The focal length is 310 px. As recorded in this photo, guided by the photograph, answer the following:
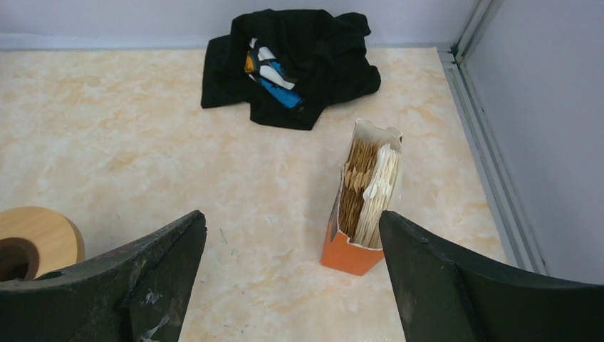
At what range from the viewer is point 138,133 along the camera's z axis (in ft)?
1.619

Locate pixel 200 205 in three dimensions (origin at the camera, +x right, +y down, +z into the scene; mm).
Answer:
(-143, 46, 433)

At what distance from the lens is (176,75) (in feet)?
1.829

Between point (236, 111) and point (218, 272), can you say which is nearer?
point (218, 272)

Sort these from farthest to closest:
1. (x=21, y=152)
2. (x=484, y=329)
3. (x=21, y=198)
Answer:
(x=21, y=152)
(x=21, y=198)
(x=484, y=329)

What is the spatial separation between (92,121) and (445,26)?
0.664 m

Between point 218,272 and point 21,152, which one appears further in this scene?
point 21,152

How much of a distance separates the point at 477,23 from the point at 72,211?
746 millimetres

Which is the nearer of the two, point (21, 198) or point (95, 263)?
point (95, 263)

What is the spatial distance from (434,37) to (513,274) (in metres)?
0.655

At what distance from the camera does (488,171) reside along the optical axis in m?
0.480

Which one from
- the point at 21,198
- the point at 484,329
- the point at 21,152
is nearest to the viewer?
the point at 484,329

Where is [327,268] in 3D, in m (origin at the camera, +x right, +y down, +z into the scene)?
(0.032, 0.122, 0.392)

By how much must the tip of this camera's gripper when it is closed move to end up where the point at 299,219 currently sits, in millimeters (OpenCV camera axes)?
(0, 43, 275)

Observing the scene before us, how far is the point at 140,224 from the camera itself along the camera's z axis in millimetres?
419

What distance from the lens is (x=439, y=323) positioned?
0.088 metres

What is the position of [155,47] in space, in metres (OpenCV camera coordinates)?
(-0.288, -0.247, 0.600)

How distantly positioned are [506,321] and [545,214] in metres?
0.495

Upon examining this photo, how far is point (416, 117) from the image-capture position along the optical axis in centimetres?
51.1

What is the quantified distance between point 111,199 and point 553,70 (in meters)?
0.651

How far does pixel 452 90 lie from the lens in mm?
561

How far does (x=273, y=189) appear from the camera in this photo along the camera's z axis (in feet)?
1.464

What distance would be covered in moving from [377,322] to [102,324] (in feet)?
1.150

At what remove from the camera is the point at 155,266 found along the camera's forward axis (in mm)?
95

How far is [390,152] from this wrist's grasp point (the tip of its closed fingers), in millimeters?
218

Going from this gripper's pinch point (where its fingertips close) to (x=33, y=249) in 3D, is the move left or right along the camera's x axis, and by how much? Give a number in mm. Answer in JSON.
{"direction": "left", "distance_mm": 222}

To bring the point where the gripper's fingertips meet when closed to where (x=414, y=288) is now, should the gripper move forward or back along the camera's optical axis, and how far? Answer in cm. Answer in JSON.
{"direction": "back", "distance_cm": 4.3}
